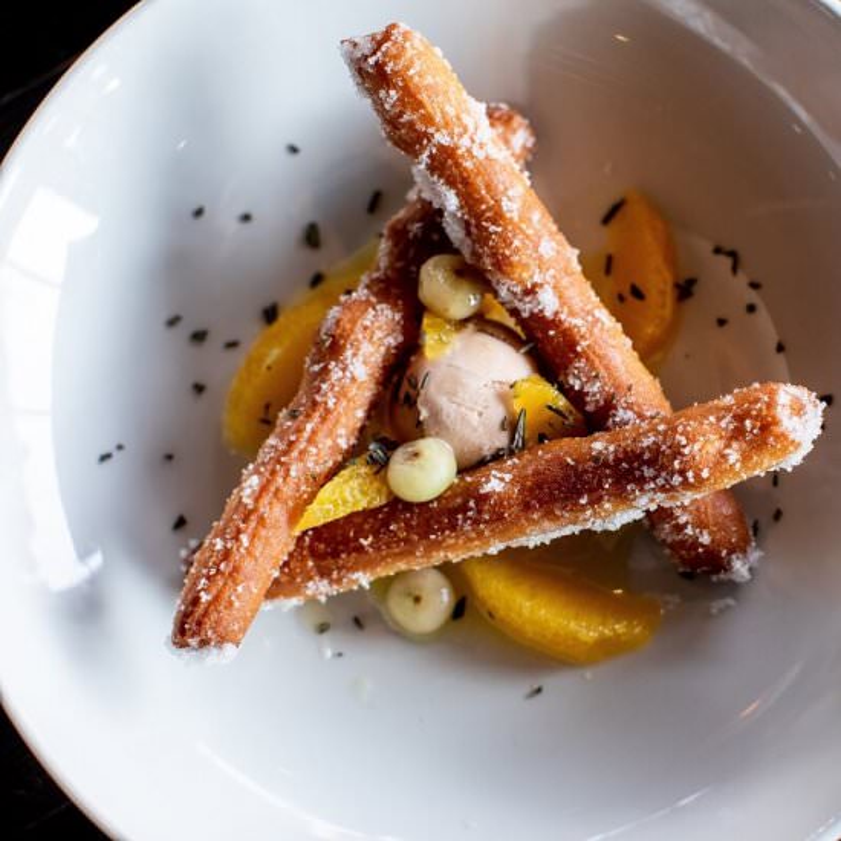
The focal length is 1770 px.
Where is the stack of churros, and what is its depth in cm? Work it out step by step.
Pixel: (513, 479)
Edge pixels: (173, 630), (600, 305)
Apparent size = √((600 − 173)² + (630 − 305)²) = 537 px
Actual size ≈ 11.6 cm
Depth = focal length × actual size / apparent size = 1770 × 11.6 / 537 = 38.2 cm
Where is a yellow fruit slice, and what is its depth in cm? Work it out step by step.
Pixel: (283, 357)
Edge pixels: (227, 442), (369, 243)
Apparent size = √((369 − 227)² + (442 − 243)²) = 244 px
Actual size ≈ 5.8 cm
Depth = focal length × actual size / apparent size = 1770 × 5.8 / 244 = 42.1 cm
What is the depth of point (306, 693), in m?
0.412
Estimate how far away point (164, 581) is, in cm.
41.3
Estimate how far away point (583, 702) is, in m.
0.407
